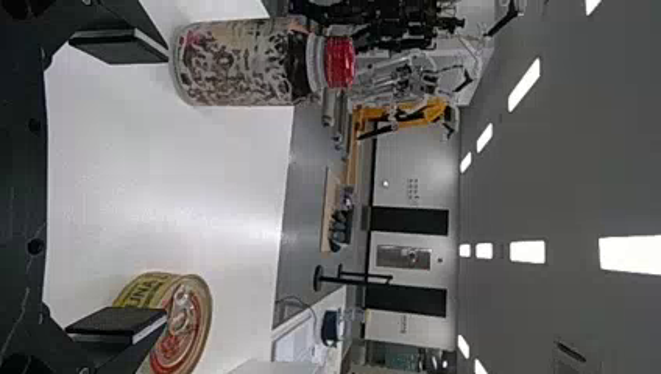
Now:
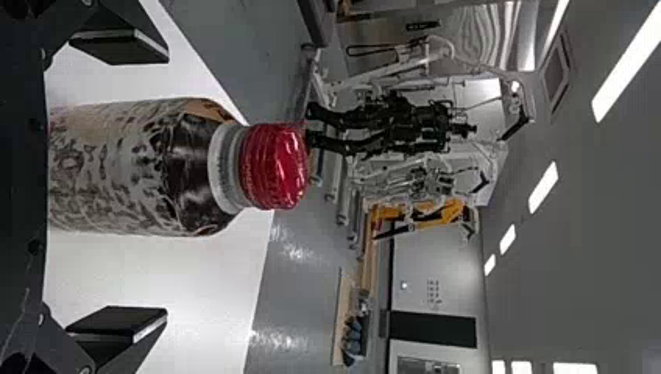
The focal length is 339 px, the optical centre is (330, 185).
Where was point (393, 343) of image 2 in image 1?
[374, 234]
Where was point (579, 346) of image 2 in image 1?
[534, 228]
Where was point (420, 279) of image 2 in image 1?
[400, 178]
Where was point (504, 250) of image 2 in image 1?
[480, 148]
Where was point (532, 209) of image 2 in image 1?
[511, 108]
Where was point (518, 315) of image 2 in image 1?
[486, 206]
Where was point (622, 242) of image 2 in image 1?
[587, 136]
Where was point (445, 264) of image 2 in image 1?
[424, 162]
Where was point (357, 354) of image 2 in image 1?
[343, 242]
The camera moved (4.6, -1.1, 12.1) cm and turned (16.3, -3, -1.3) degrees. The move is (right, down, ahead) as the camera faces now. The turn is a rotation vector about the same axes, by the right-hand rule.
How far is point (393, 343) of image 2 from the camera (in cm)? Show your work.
In image 1: (374, 234)
Lens distortion: small
Without the rotation = (374, 234) rotated by (-16.3, 3, 1.3) degrees = (395, 342)
Disparity in x = 395 - 393 = 2 px, too small to triangulate
Depth by eye ≈ 935.7 cm
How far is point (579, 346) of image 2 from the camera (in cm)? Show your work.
In image 1: (534, 228)
Lens distortion: small
Without the rotation = (534, 228) rotated by (-16.3, 3, 1.3) degrees = (576, 342)
Disparity in y = 342 - 346 = -4 px, too small to triangulate
Depth by eye ≈ 378.0 cm
